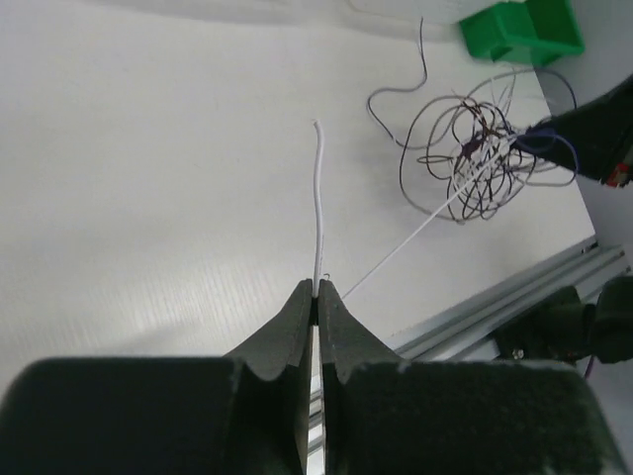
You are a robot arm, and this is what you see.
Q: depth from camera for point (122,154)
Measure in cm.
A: 31.8
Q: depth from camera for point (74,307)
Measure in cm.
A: 28.3
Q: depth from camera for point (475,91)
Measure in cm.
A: 56.3
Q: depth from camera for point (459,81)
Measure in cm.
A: 54.9
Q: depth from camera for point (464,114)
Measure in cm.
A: 53.9
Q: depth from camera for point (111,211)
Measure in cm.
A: 30.6
